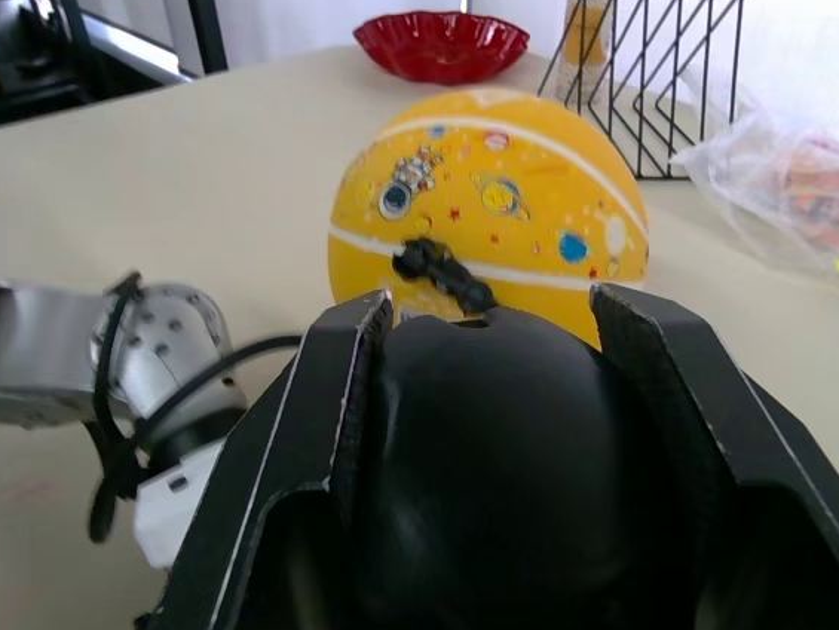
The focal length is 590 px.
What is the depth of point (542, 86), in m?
0.723
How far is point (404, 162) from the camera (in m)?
0.280
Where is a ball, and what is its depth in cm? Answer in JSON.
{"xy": [487, 216], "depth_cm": 26.3}
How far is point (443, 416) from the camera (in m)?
0.067
